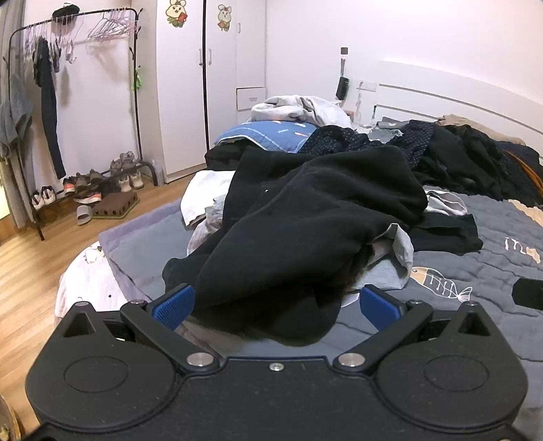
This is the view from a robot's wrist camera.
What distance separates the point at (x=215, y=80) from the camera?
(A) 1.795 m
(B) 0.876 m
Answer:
A
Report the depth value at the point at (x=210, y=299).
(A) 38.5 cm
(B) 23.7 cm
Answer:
B
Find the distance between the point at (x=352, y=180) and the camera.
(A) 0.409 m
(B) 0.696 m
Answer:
A
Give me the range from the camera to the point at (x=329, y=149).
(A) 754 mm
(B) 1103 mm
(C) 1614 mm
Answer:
A
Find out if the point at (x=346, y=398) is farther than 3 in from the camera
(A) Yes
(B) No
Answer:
B
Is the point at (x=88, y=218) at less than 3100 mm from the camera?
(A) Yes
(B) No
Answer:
A
